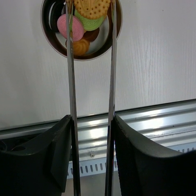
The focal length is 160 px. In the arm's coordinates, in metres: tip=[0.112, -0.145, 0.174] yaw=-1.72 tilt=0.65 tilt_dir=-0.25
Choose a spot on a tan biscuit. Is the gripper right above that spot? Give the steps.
Tan biscuit: pixel (92, 8)
Where the gripper would land: (86, 89)
Offset right in the image ≈ 0.008 m
Offset up in the image ≈ 0.125 m
Image right, in the arm's axes = (cos(yaw), sin(yaw)) = (cos(-1.72), sin(-1.72)) = (-0.149, -0.989)
Image up, in the arm's axes = (-sin(yaw), cos(yaw)) = (0.989, -0.149)
Move = offset right * image right + offset up * image up = 0.008 * (-0.149, -0.989) + 0.125 * (0.989, -0.149) = (0.122, -0.027) m
New position = tip + move = (0.112, -0.145) + (0.122, -0.027) = (0.234, -0.172) m
Length of the move = sqrt(0.122^2 + (-0.027)^2) = 0.125 m
Lined up (within 0.02 m)? 0.125 >= 0.02, so no
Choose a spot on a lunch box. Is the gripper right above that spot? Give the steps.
Lunch box: pixel (89, 58)
Where the gripper would land: (86, 89)
Offset right in the image ≈ 0.004 m
Offset up in the image ≈ 0.058 m
Image right, in the arm's axes = (cos(yaw), sin(yaw)) = (cos(-1.72), sin(-1.72)) = (-0.149, -0.989)
Image up, in the arm's axes = (-sin(yaw), cos(yaw)) = (0.989, -0.149)
Move = offset right * image right + offset up * image up = 0.004 * (-0.149, -0.989) + 0.058 * (0.989, -0.149) = (0.057, -0.013) m
New position = tip + move = (0.112, -0.145) + (0.057, -0.013) = (0.169, -0.158) m
Length of the move = sqrt(0.057^2 + (-0.013)^2) = 0.058 m
Lined up (within 0.02 m)? 0.058 >= 0.02, so no
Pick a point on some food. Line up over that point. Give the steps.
Food: pixel (77, 30)
Where the gripper would land: (86, 89)
Offset right in the image ≈ -0.014 m
Offset up in the image ≈ 0.099 m
Image right, in the arm's axes = (cos(yaw), sin(yaw)) = (cos(-1.72), sin(-1.72)) = (-0.149, -0.989)
Image up, in the arm's axes = (-sin(yaw), cos(yaw)) = (0.989, -0.149)
Move = offset right * image right + offset up * image up = -0.014 * (-0.149, -0.989) + 0.099 * (0.989, -0.149) = (0.100, -0.001) m
New position = tip + move = (0.112, -0.145) + (0.100, -0.001) = (0.212, -0.146) m
Length of the move = sqrt(0.100^2 + (-0.001)^2) = 0.100 m
Already lined up (within 0.02 m)? 0.100 >= 0.02, so no
